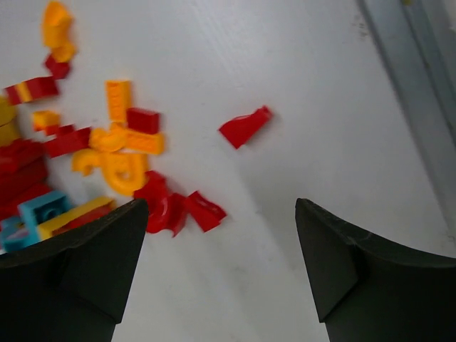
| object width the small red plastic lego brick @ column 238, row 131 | 1.5 centimetres |
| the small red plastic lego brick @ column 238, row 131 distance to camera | 18.8 centimetres |
